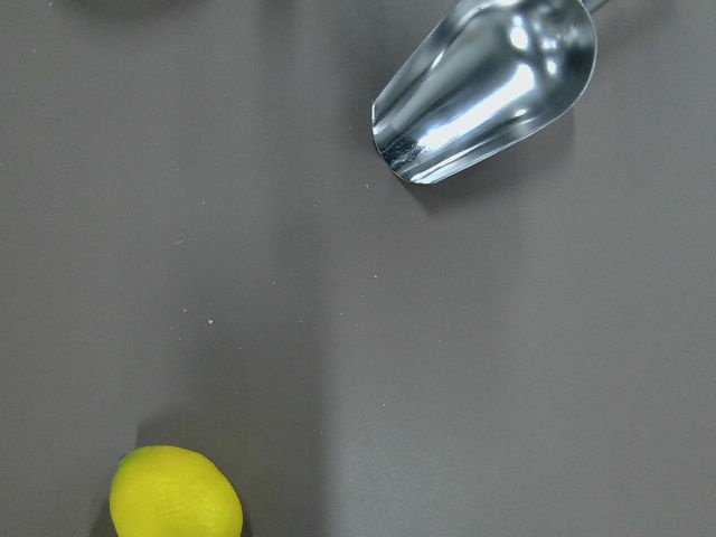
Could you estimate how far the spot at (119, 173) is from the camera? about 37.0 cm
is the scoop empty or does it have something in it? The scoop is empty.
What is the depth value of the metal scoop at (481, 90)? about 33.4 cm
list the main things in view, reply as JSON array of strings ["metal scoop", "yellow lemon-like object", "grey surface"]
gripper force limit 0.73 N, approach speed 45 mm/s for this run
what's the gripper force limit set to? 0.73 N
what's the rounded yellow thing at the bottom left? looks like a lemon, real or fake
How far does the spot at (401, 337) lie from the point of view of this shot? about 35.4 cm
